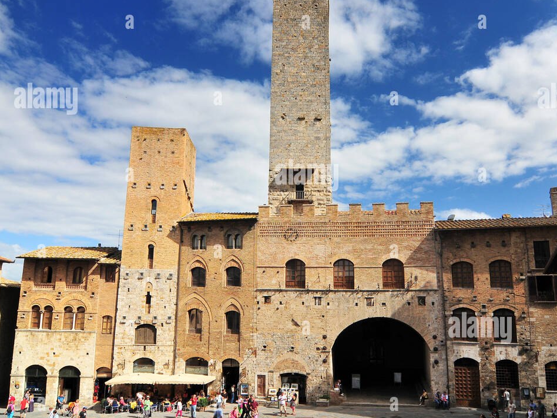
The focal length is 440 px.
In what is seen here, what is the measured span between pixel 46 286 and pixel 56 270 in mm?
1202

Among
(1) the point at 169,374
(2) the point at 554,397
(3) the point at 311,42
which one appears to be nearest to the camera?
(2) the point at 554,397

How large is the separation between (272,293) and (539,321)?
1585 cm

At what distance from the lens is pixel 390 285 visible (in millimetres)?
27219

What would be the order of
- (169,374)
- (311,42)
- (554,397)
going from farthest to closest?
(311,42)
(169,374)
(554,397)

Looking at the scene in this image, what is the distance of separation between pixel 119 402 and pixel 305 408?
1096cm

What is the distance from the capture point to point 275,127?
3319 centimetres

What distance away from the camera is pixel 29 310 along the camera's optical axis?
30697 millimetres

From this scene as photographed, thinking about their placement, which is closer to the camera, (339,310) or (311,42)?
(339,310)

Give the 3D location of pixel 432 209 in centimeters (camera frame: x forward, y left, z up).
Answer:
(2729, -969, -3)

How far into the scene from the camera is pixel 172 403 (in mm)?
27015

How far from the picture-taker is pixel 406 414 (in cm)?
2395

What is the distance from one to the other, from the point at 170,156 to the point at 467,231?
807 inches

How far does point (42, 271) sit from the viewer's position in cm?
3127

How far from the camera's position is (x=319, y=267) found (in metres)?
28.1

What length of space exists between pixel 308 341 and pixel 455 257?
10.4m

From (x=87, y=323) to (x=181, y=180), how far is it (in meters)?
11.2

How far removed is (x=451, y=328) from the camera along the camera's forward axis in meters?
25.9

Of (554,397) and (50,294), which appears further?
(50,294)

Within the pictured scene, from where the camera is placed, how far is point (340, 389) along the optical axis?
26.8m

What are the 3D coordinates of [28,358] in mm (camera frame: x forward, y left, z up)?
(29834, 16103, -9671)

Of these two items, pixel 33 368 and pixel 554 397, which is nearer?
pixel 554 397

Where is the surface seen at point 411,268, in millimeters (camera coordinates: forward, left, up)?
(26935, -8251, -3701)
